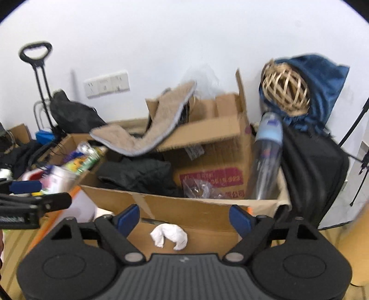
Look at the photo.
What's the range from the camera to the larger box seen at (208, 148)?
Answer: 39.5 centimeters
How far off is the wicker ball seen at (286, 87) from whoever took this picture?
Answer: 45.8 centimeters
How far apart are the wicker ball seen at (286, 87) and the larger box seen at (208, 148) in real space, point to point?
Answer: 36.7 centimeters
